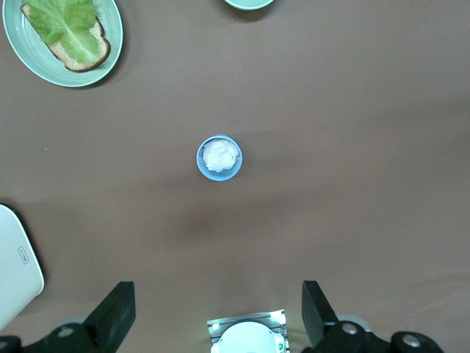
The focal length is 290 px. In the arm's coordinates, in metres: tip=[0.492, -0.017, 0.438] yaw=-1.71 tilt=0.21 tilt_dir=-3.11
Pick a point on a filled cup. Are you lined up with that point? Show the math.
Filled cup: at (219, 157)
Where the gripper would land: (223, 152)
Offset right in the image ~ -0.008 m
Offset up in the image ~ -0.008 m
Image right, in the arm's axes = (cos(yaw), sin(yaw)) = (cos(-1.71), sin(-1.71)) = (-0.139, -0.990)
Image up, in the arm's axes = (-sin(yaw), cos(yaw)) = (0.990, -0.139)
Move = offset right * image right + offset up * image up = -0.008 * (-0.139, -0.990) + (-0.008) * (0.990, -0.139) = (-0.007, 0.009) m
New position = tip + move = (0.492, -0.017) + (-0.007, 0.009) = (0.485, -0.008) m
Distance to move = sqrt((-0.007)**2 + 0.009**2) = 0.011 m
Lined up (within 0.02 m)? 0.011 < 0.02, so yes
